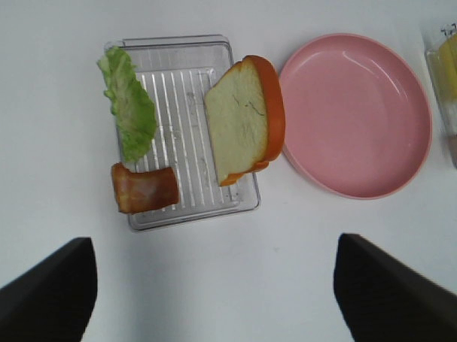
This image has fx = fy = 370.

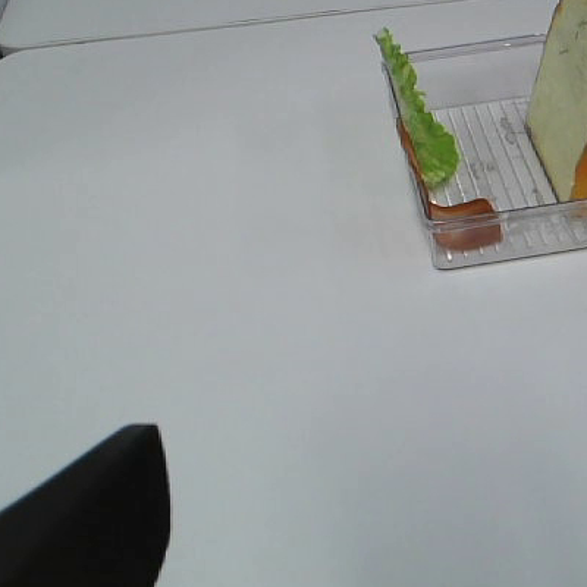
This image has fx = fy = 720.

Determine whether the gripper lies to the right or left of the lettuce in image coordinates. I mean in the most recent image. Left
